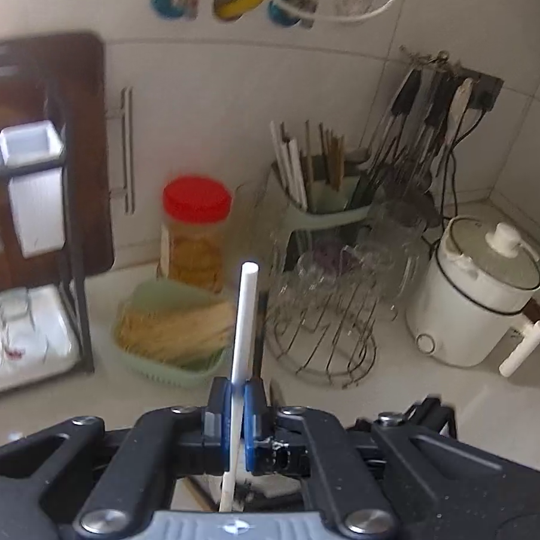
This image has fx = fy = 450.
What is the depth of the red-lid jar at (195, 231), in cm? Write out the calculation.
Real size ≈ 8.2 cm
Edges: (162, 228), (223, 235)
Size in pixels = sqrt((223 - 162)^2 + (235 - 228)^2) = 61 px
Distance = focal length * real size / size in pixels = 450 * 8.2 / 61 = 60.5 cm
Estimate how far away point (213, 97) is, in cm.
55.8
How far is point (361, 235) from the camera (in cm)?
71.1
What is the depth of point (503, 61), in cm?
79.4
